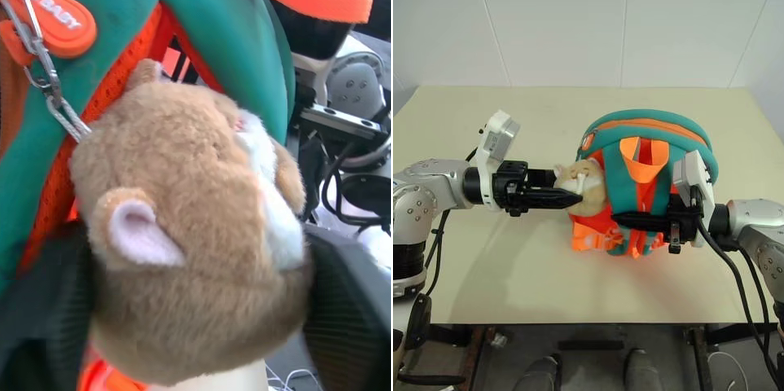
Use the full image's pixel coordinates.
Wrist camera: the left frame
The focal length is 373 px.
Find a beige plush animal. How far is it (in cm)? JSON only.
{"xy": [195, 251], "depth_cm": 7.0}
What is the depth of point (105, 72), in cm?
8.5
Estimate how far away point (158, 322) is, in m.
0.074
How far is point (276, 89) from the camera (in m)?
0.113
